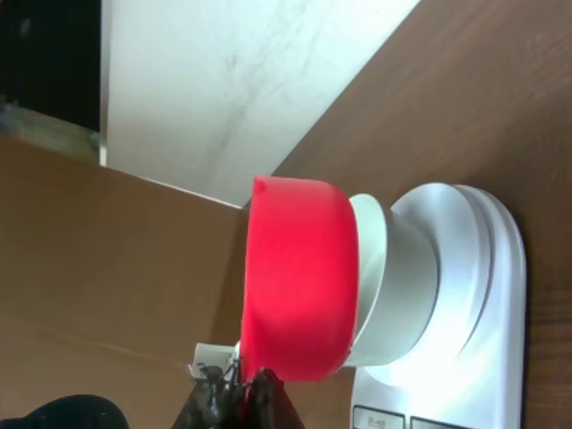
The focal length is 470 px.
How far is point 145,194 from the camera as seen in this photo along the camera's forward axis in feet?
3.693

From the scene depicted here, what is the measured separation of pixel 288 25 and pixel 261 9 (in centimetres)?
4.2

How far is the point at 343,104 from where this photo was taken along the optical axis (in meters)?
0.700

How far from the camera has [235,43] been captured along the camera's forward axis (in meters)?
0.674

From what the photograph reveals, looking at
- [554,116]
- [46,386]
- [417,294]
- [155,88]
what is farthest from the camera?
[46,386]

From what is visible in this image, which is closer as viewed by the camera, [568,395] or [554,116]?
[568,395]

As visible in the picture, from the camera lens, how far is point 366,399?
1.168 ft

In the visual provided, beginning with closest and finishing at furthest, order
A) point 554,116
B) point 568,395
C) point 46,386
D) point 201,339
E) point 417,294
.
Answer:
point 568,395 < point 417,294 < point 554,116 < point 46,386 < point 201,339

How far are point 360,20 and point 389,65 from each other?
0.071 meters

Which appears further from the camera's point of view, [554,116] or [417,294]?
[554,116]

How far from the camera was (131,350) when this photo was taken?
3.258ft

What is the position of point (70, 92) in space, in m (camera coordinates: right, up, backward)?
(-0.507, 0.288, -1.060)

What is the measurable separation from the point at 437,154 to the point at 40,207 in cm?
92.8

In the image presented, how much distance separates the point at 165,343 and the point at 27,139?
59.0cm

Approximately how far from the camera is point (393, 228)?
0.285 m

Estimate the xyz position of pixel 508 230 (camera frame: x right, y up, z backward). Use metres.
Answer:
(0.129, -0.009, -0.283)

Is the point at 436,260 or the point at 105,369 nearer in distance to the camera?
the point at 436,260

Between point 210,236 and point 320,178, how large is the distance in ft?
1.699

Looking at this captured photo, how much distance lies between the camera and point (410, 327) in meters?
0.283

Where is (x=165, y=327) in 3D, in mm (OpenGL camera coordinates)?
(-274, -257, -1033)

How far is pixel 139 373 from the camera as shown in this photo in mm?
984

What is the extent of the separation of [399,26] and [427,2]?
6.1 cm

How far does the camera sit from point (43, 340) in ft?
3.089
